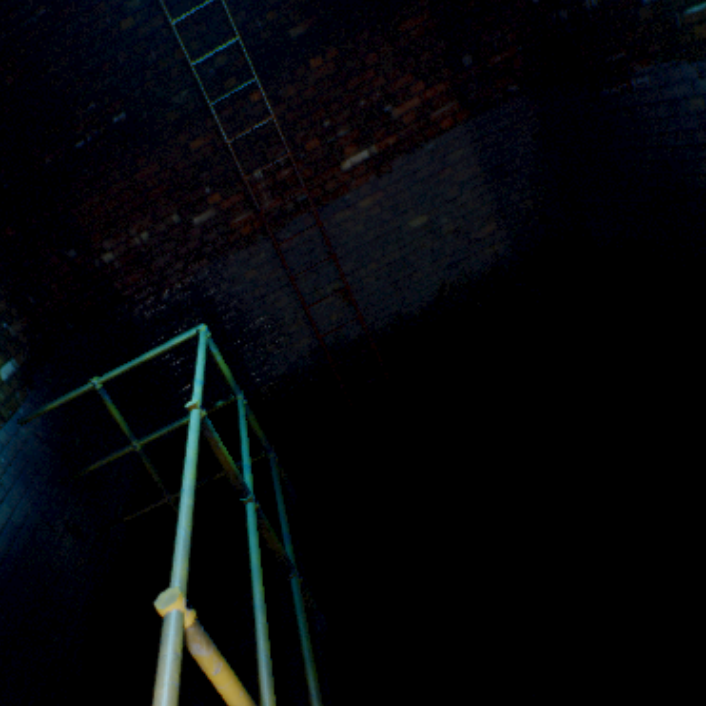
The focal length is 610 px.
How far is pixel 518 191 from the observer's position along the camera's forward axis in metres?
6.07

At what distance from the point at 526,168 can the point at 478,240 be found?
0.71 m

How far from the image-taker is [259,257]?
5840mm

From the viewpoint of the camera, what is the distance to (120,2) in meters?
5.06

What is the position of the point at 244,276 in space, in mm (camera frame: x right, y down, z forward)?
(-1070, -702, 5855)

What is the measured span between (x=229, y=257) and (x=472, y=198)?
2313mm

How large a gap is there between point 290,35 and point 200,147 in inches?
45.1

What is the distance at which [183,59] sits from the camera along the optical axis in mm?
5270

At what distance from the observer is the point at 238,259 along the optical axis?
228 inches

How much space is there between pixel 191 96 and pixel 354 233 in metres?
1.86

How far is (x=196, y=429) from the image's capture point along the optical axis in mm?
2234

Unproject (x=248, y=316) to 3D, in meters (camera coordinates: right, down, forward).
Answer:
(-1.06, -0.33, 5.97)

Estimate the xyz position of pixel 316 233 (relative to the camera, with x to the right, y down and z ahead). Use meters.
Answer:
(-0.39, -1.08, 5.89)

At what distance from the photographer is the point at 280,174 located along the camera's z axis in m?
5.69

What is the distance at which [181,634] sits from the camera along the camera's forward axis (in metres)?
1.19

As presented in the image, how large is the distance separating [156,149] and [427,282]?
2800 millimetres

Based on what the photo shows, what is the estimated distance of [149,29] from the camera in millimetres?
5156
